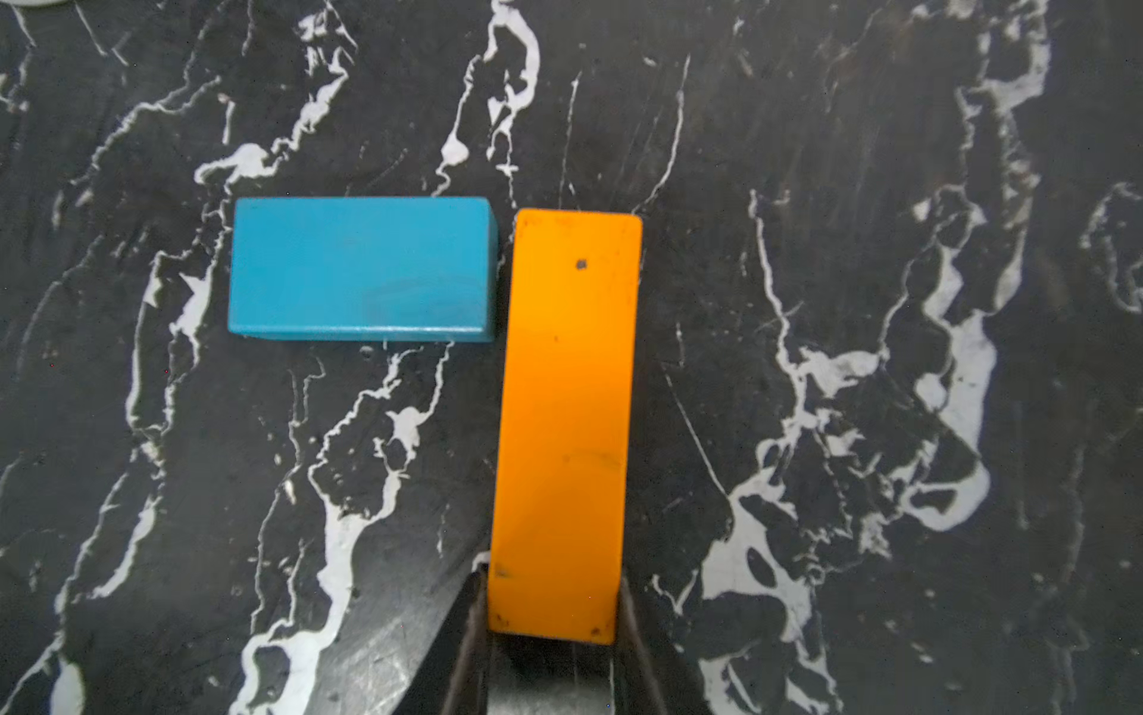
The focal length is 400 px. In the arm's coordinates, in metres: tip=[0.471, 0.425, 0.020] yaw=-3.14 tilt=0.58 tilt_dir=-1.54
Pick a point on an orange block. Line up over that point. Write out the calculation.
Orange block: pixel (565, 420)
Where the gripper would land: (557, 590)
Gap right in the picture ≈ 0.001 m
Gap up in the picture ≈ 0.038 m
Picture right, in the arm's axes = (cos(yaw), sin(yaw)) = (cos(-3.14), sin(-3.14)) = (-1.000, -0.002)
Picture up, in the arm's axes = (-sin(yaw), cos(yaw)) = (0.002, -1.000)
Move = gap right × picture right + gap up × picture up = 0.001 × (-1.000, -0.002) + 0.038 × (0.002, -1.000) = (-0.001, -0.038) m
New position = tip + move = (0.471, 0.425) + (-0.001, -0.038) = (0.470, 0.387) m
Distance to move = √((-0.001)² + (-0.038)²) = 0.038 m
Already lined up (within 0.02 m)? 0.038 ≥ 0.02, so no
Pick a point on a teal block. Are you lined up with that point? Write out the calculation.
Teal block: pixel (362, 269)
Where the gripper would land: (557, 590)
Gap right in the picture ≈ -0.044 m
Gap up in the picture ≈ 0.068 m
Picture right, in the arm's axes = (cos(yaw), sin(yaw)) = (cos(-3.14), sin(-3.14)) = (-1.000, -0.002)
Picture up, in the arm's axes = (-sin(yaw), cos(yaw)) = (0.002, -1.000)
Move = gap right × picture right + gap up × picture up = -0.044 × (-1.000, -0.002) + 0.068 × (0.002, -1.000) = (0.044, -0.068) m
New position = tip + move = (0.471, 0.425) + (0.044, -0.068) = (0.515, 0.357) m
Distance to move = √(0.044² + (-0.068)²) = 0.081 m
Lined up (within 0.02 m)? 0.081 ≥ 0.02, so no
